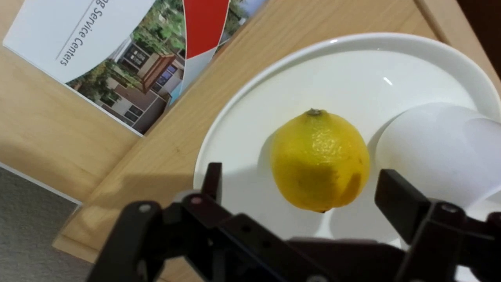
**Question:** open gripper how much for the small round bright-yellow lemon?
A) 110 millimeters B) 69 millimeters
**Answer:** B) 69 millimeters

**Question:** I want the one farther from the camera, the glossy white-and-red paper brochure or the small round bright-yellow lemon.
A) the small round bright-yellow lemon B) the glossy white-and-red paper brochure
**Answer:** B) the glossy white-and-red paper brochure

